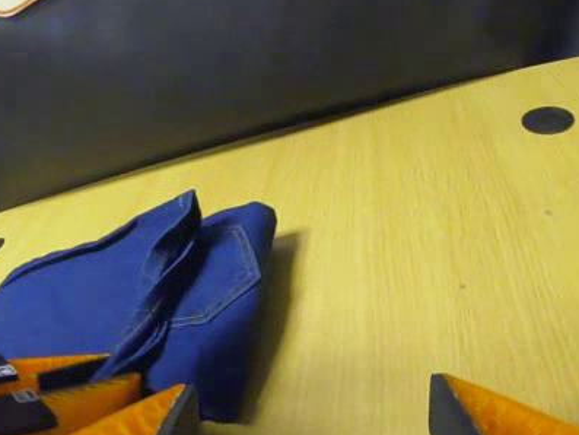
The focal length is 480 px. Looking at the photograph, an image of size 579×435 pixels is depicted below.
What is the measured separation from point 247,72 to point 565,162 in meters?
0.400

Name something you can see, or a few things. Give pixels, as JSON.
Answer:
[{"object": "jeans", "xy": [134, 298]}]

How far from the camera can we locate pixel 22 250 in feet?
2.184

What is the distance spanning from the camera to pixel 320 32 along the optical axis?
52.3 cm

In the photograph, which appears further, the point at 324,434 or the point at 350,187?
the point at 350,187

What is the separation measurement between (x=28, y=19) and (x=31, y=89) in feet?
0.419

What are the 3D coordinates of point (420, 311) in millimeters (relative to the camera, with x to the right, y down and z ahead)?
(92, 77, 316)

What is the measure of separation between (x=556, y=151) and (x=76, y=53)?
61.0 centimetres

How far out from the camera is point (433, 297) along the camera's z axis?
321mm

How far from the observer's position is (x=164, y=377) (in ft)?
0.976

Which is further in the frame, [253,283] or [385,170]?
[385,170]

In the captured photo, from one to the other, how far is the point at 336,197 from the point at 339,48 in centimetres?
22.1

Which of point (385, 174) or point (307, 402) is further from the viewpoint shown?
point (385, 174)

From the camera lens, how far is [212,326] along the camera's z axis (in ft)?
1.060

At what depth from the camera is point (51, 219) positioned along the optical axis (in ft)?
2.313

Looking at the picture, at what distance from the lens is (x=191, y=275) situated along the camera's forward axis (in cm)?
37.2

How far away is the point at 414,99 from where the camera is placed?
0.560 m

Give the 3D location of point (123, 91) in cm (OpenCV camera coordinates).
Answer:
(-23.7, -19.8, 60.8)
